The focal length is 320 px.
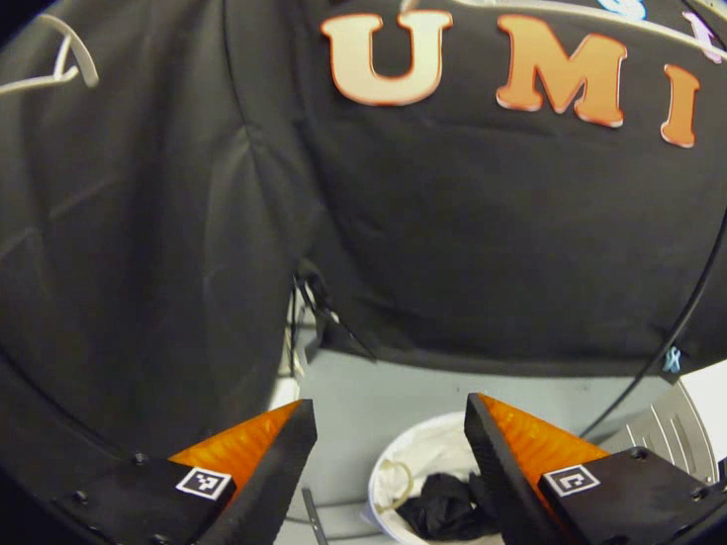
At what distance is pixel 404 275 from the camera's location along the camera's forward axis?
1.07m

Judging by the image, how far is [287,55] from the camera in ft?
2.29

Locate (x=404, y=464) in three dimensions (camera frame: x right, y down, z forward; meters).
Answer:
(0.075, 0.457, 0.545)

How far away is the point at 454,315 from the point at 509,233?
0.41 meters

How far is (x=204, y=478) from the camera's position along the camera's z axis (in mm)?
74

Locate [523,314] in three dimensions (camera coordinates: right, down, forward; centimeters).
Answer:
(56.9, 17.3, 101.8)

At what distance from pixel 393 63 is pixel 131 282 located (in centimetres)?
85.7

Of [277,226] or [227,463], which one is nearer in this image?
[227,463]

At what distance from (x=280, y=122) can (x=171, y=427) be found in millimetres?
1027

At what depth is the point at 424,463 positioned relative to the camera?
59.0 cm

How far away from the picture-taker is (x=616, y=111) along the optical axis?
528 mm

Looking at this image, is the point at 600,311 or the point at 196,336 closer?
the point at 196,336

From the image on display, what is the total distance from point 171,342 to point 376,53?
0.98 m

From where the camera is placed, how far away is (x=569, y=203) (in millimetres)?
741

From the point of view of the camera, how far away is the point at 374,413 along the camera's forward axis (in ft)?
3.54

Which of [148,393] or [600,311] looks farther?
[600,311]

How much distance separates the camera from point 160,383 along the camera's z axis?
61.7 cm
